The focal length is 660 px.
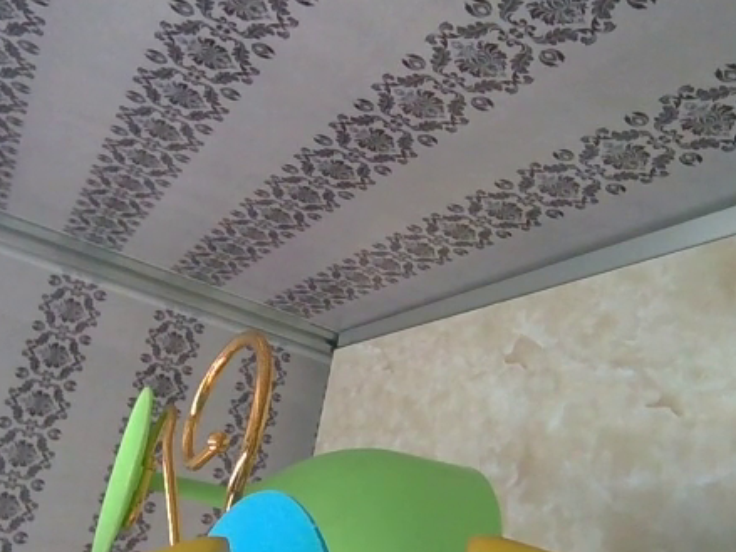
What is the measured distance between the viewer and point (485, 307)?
654 mm

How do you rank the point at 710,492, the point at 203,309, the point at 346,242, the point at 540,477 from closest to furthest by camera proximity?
the point at 710,492 < the point at 540,477 < the point at 346,242 < the point at 203,309

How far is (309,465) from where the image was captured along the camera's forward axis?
0.297 metres

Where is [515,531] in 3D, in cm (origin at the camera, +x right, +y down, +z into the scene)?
(11.8, 20.3, 51.7)

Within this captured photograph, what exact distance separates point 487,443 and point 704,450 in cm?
20.3

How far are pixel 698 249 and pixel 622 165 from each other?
0.259ft

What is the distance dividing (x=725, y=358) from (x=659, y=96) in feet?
0.555

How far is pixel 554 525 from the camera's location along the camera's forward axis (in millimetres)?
487

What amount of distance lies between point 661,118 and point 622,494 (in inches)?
9.82

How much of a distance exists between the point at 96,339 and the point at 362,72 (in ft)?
1.780

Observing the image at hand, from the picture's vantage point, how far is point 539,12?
366 mm

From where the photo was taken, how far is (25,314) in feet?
2.528

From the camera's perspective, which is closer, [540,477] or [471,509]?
[471,509]

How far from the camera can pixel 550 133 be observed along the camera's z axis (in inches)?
18.03

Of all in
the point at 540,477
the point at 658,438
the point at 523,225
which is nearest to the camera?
the point at 658,438

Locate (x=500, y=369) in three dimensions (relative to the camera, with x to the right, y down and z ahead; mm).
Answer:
(120, 86, 602)

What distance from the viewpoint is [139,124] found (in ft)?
1.780

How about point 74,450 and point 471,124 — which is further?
point 74,450

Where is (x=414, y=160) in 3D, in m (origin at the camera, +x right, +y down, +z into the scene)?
(0.036, -0.089, 0.520)

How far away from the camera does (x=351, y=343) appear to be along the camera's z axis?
0.894m

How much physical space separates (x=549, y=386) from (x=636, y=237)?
142 millimetres

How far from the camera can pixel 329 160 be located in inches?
21.37

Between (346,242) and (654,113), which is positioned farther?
(346,242)
